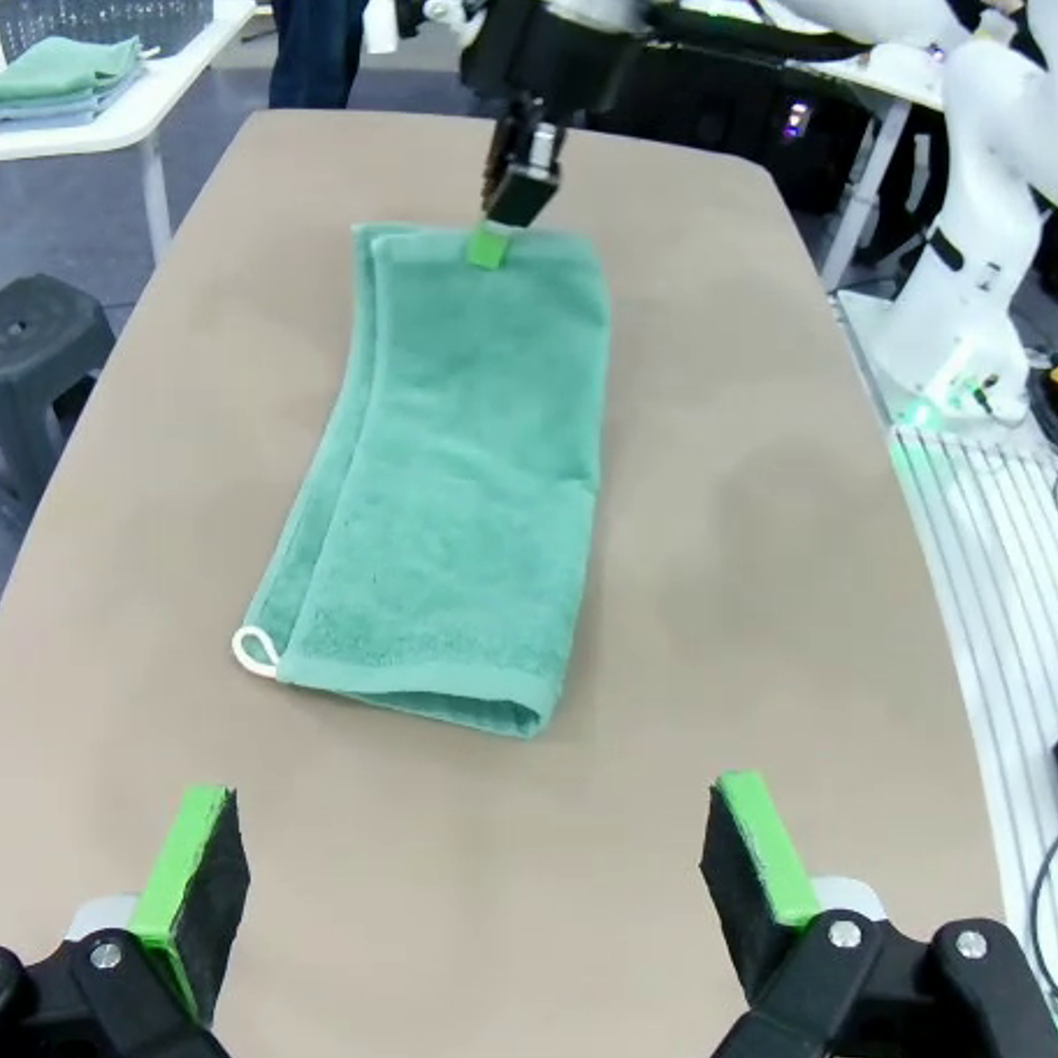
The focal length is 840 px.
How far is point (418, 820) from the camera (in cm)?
39.9
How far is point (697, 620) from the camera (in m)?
0.484
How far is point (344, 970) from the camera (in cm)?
35.1
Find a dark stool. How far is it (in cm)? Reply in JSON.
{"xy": [19, 363], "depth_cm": 123.1}
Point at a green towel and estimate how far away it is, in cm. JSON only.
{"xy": [421, 590], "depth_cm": 47.4}
